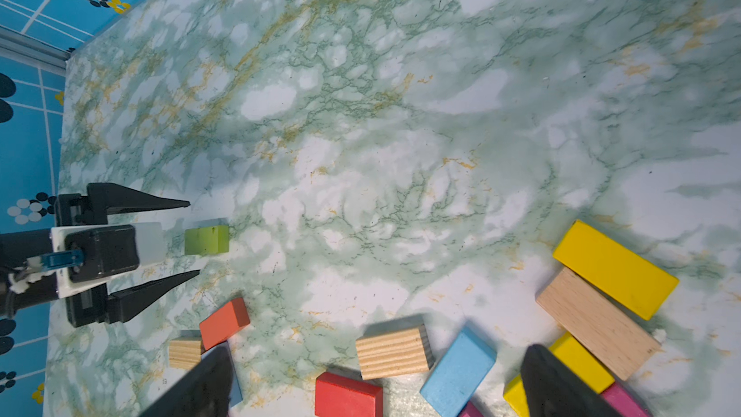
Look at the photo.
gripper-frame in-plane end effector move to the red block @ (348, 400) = left by 0.018 m, down by 0.162 m
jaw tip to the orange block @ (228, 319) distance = 0.267 m
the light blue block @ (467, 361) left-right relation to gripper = right
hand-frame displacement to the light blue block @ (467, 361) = right by 0.068 m, down by 0.105 m, forward by 0.077 m
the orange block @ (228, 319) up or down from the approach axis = down
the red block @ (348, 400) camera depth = 0.243 m
